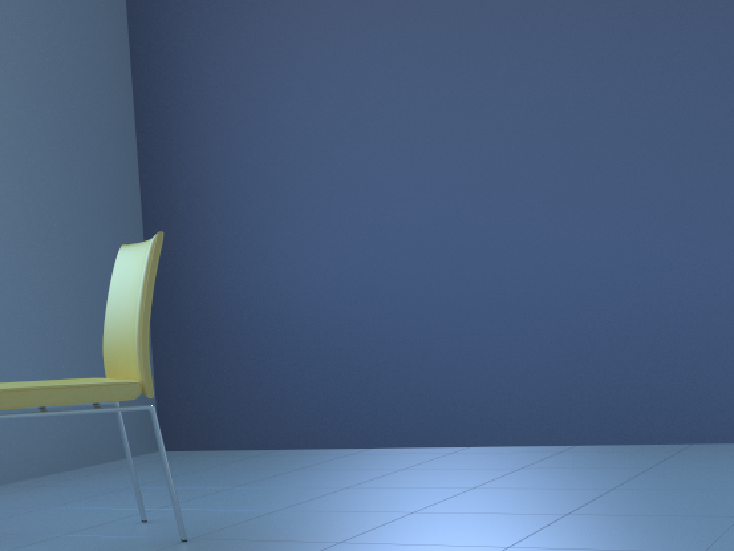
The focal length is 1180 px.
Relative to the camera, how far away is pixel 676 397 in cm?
370

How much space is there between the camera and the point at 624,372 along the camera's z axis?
12.4 feet

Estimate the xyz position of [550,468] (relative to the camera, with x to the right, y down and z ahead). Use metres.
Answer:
(0.53, 0.56, 3.39)

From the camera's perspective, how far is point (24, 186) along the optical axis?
165 inches

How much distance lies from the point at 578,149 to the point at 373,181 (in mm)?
767

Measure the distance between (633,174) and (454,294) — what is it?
0.74 m

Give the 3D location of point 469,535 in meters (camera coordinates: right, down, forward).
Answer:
(0.22, 0.55, 2.46)

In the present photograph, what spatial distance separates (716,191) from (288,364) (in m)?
1.68

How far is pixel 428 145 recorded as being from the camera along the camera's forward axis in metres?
4.12

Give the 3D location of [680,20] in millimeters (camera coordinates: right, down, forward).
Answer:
(985, -800, 3698)

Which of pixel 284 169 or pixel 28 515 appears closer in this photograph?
pixel 28 515

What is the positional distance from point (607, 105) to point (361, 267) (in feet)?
3.45

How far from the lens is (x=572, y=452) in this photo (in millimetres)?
3711

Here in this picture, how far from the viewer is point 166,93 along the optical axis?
15.3 ft

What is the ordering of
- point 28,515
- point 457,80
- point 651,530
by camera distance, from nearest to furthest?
point 651,530 < point 28,515 < point 457,80

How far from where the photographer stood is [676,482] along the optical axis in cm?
295

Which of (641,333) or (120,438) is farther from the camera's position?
(120,438)

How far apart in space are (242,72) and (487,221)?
3.80ft

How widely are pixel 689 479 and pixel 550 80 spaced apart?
1.51m

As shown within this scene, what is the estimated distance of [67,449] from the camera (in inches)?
168

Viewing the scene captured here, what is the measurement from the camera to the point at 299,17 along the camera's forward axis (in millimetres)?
4374

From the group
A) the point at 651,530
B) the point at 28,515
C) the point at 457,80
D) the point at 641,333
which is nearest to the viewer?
the point at 651,530

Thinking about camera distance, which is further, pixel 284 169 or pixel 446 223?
pixel 284 169
